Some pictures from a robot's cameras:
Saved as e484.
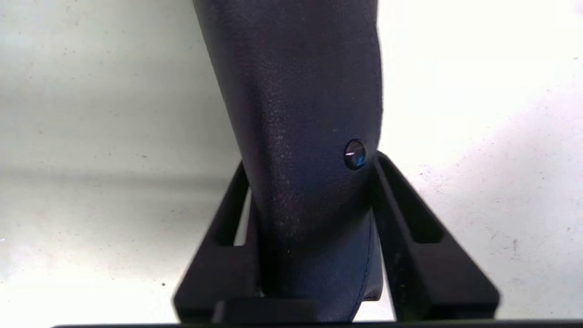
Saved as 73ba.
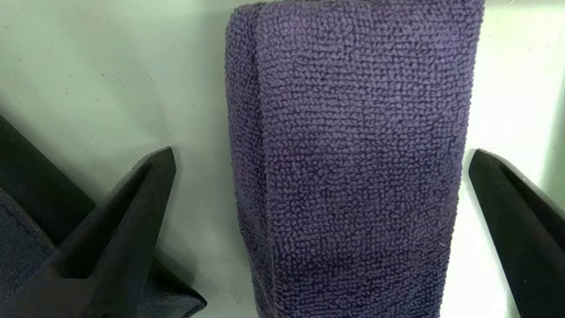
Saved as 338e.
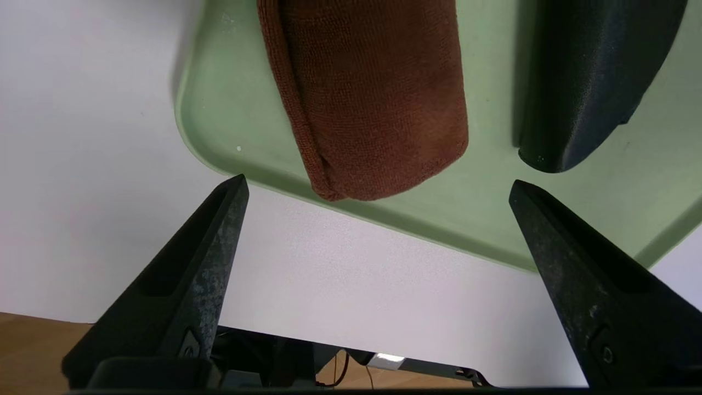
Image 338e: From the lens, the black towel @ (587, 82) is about 170 millimetres away.
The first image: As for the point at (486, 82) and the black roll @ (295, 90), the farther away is the point at (486, 82).
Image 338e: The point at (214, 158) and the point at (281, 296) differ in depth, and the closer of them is the point at (214, 158).
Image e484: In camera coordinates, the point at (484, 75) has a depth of 130 millimetres.
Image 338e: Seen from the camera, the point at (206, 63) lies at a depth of 175 millimetres.
